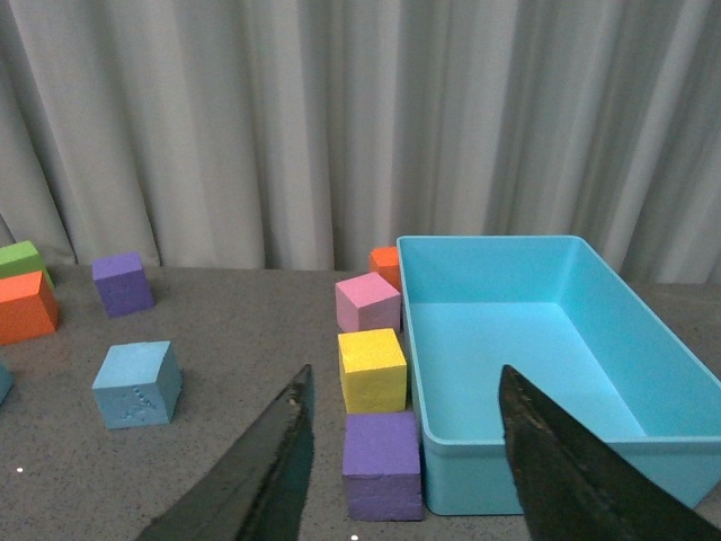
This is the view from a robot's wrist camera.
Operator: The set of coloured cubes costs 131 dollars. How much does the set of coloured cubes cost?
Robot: The set of coloured cubes costs 131 dollars.
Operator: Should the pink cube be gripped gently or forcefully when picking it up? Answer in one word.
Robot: Gently
Operator: Please tell me the depth of the yellow cube seen at <372, 370> as seen from the camera. Use millimeters. A rough figure will do.
Robot: 423
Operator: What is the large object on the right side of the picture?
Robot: An empty open bin
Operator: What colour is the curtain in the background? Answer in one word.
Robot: Grey
